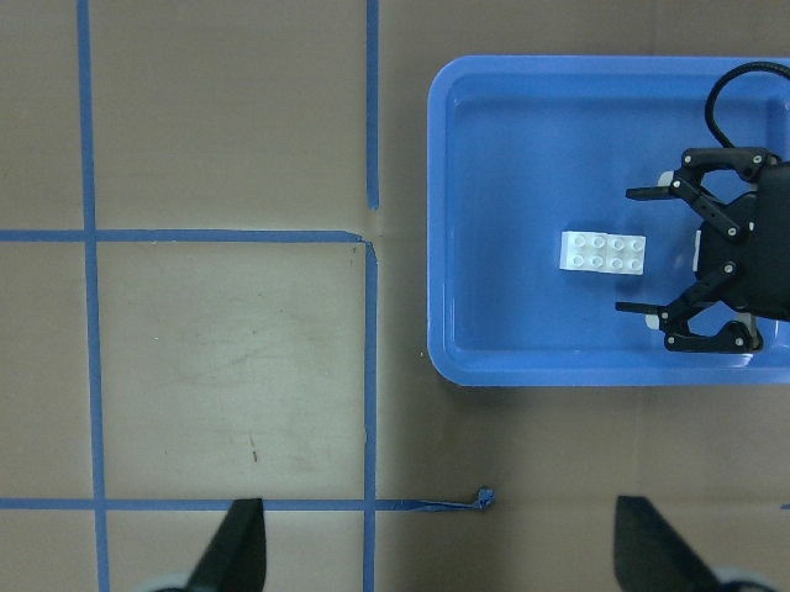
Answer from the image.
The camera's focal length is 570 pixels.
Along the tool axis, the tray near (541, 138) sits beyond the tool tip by 34.8 cm.
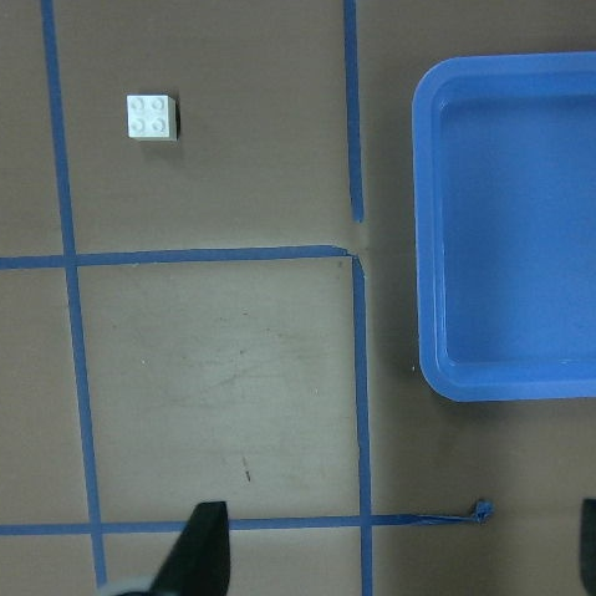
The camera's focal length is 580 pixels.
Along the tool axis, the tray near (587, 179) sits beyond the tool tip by 32.9 cm.
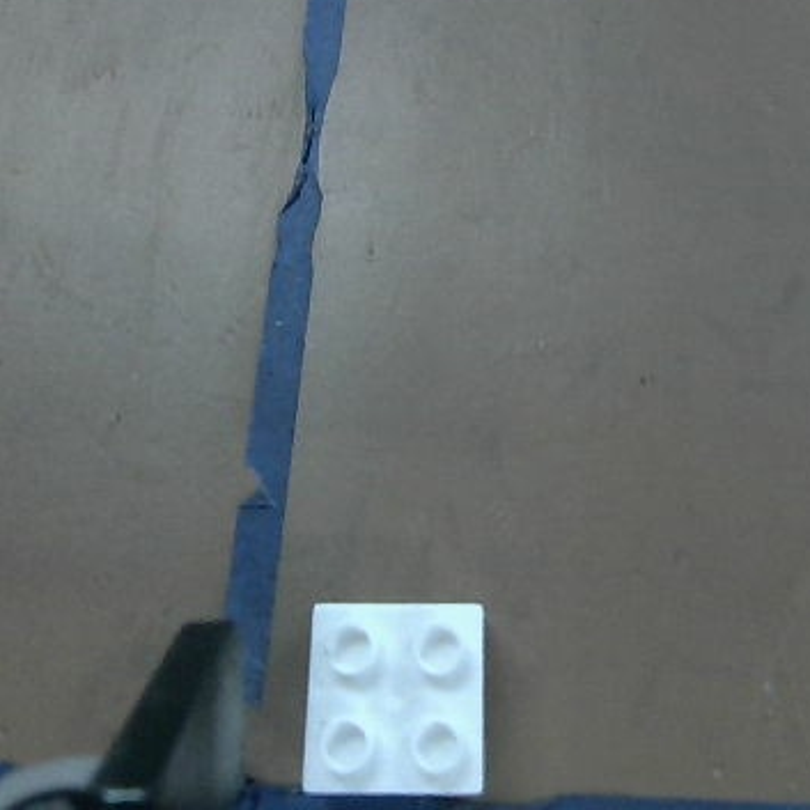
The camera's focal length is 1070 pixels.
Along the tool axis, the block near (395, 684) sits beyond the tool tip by 3.1 cm.
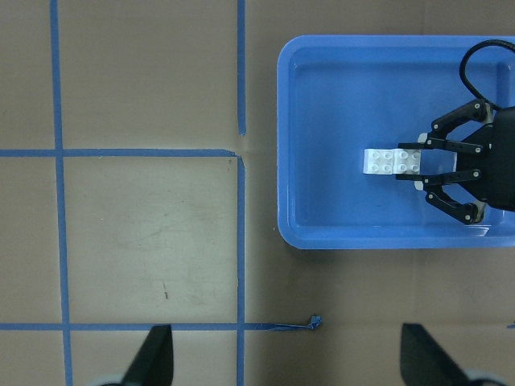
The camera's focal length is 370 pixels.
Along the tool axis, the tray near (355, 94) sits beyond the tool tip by 35.1 cm.
